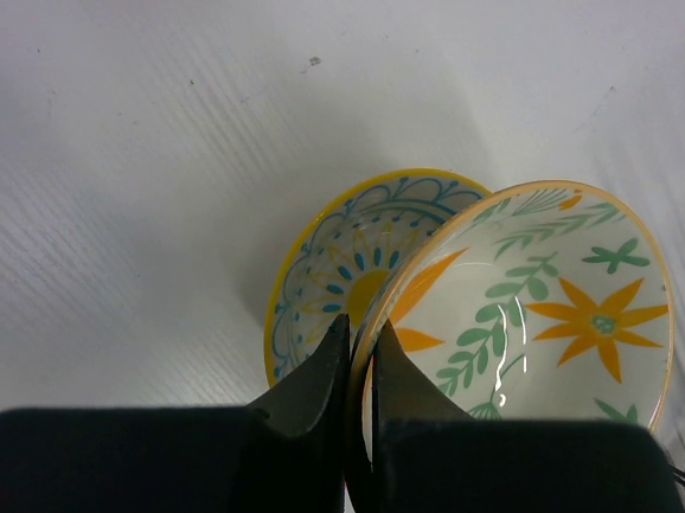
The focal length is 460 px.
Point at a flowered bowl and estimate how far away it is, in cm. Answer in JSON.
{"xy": [344, 257], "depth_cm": 20.3}
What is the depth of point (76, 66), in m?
0.166
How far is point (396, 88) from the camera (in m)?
0.220
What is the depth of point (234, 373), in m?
0.206
